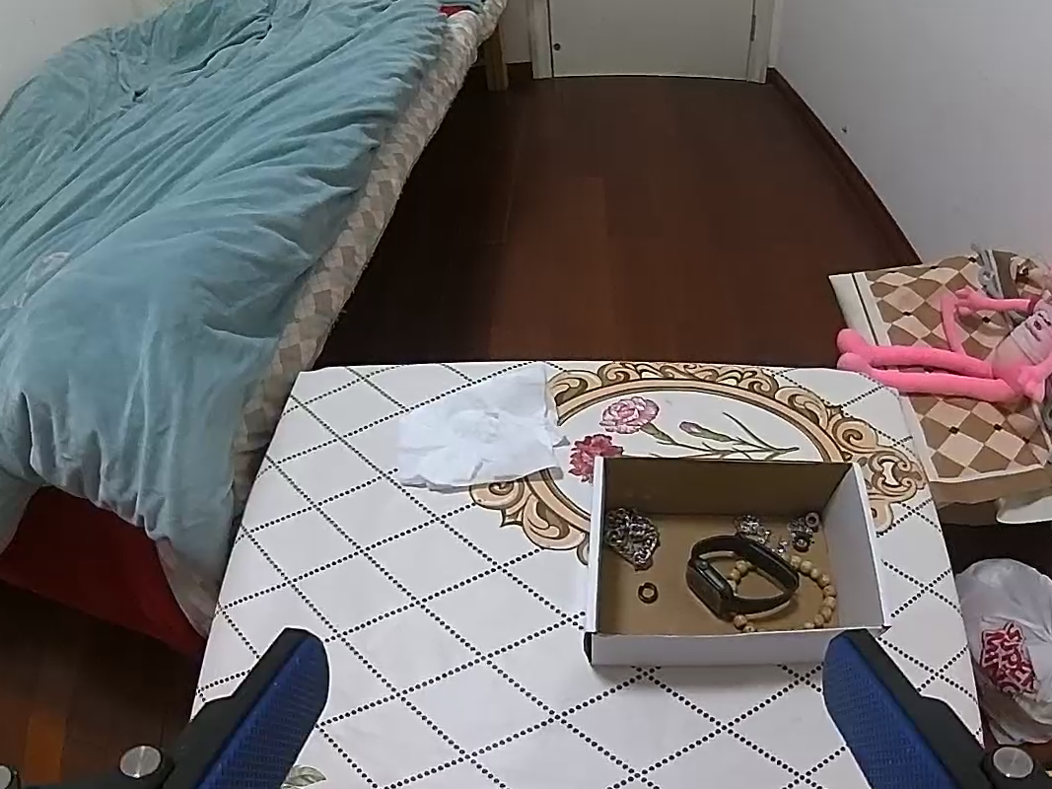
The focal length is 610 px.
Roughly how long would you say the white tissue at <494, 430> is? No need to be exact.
Around 13 cm
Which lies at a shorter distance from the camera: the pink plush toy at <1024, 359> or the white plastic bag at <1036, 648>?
The white plastic bag
